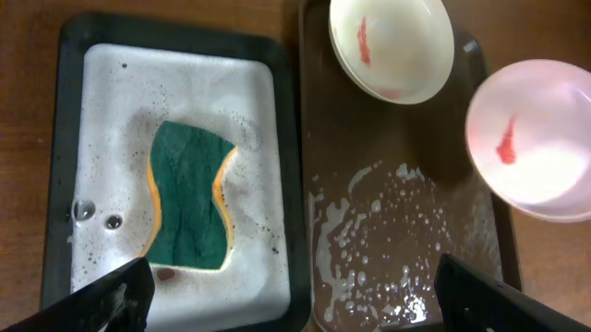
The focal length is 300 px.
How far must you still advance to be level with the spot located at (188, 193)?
13.7 cm

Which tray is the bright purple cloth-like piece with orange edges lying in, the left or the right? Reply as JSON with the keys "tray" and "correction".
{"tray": "left", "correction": "The piece with orange edges is dark green, not purple."}

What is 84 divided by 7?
12

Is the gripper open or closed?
Open

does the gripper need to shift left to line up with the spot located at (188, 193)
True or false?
True

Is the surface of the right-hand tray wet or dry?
Wet

